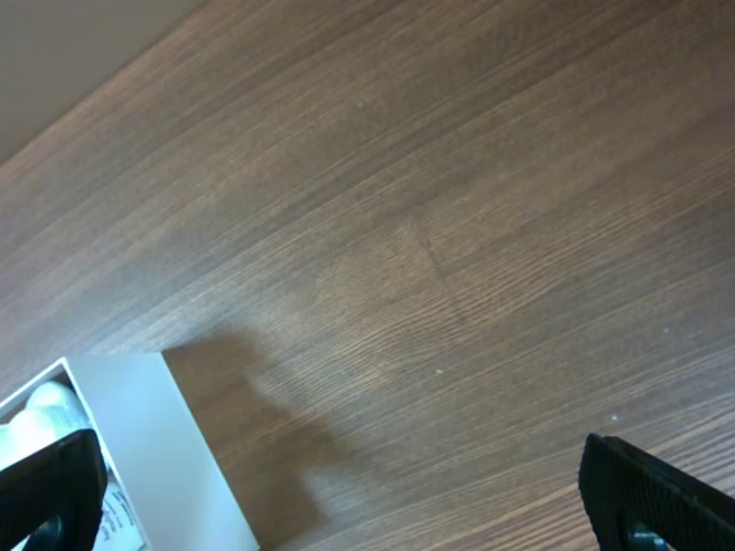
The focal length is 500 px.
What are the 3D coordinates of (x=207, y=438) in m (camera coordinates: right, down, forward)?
(-0.133, 0.136, 0.410)

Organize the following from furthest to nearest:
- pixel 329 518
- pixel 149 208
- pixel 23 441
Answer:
pixel 149 208, pixel 329 518, pixel 23 441

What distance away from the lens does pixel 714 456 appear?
12.60 inches

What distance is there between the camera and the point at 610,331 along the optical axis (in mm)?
344

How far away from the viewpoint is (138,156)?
0.461m

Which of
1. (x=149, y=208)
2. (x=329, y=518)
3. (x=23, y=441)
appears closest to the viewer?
(x=23, y=441)

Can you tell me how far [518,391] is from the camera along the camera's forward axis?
0.354m

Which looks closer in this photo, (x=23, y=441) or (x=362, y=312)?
(x=23, y=441)

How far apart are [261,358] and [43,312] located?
0.236 metres

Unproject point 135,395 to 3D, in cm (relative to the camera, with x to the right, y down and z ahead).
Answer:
(-17.5, 9.1, 37.0)

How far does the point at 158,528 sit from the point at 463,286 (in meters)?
0.264

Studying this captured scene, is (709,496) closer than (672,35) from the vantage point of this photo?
Yes

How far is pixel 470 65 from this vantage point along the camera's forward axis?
1.279 feet

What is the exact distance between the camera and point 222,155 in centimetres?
43.8

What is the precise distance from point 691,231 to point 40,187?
22.46 inches

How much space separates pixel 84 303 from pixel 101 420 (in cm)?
17.2

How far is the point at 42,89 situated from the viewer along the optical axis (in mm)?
454

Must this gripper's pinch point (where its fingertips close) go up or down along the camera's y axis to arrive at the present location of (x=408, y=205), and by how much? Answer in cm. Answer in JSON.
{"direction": "up", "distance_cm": 8.9}

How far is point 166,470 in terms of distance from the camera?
1.151 feet

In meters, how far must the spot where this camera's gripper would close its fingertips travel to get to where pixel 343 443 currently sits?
0.302

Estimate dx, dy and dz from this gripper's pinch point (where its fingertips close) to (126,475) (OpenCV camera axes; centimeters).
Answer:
(-15.4, 9.5, 22.3)

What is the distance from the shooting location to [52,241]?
18.74 inches

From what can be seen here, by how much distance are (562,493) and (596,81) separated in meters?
0.293

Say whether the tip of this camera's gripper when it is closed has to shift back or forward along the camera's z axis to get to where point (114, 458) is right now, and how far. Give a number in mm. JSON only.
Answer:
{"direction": "forward", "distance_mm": 222}

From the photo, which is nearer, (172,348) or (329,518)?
(329,518)

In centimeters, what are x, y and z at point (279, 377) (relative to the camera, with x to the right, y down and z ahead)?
(-7.1, 8.2, 40.0)

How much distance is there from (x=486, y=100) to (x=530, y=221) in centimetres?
10.1
